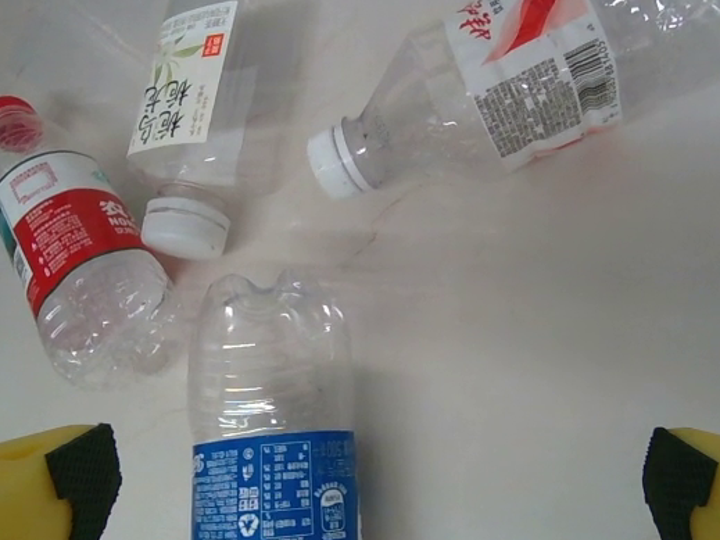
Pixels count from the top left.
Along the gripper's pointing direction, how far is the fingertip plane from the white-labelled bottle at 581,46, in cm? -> The white-labelled bottle at 581,46: 12.4 centimetres.
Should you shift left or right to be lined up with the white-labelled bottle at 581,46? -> For the white-labelled bottle at 581,46, it's right.
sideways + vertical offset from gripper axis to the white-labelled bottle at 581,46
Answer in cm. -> Move 6.6 centimetres to the right and 5.5 centimetres up.
